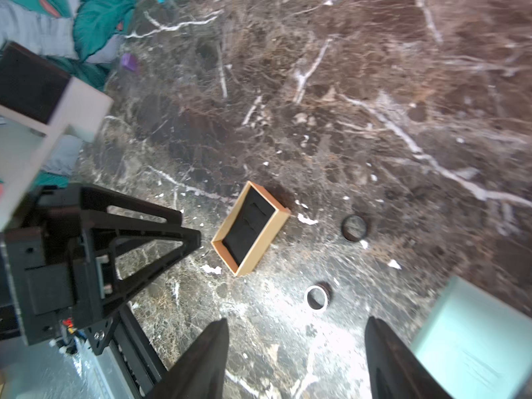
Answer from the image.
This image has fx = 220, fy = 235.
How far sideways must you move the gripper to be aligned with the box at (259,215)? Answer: I'd say 3.5 cm to the left.
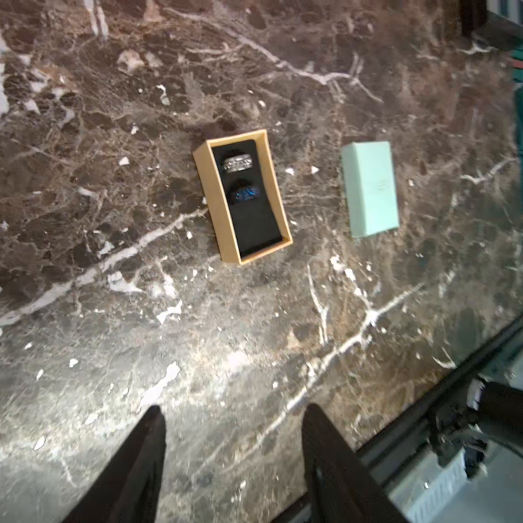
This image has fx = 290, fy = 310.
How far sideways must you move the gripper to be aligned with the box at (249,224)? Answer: I'd say 1.3 cm to the right.
